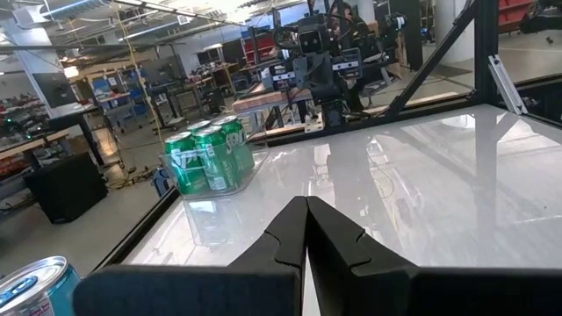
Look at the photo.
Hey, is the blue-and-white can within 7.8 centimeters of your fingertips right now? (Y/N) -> N
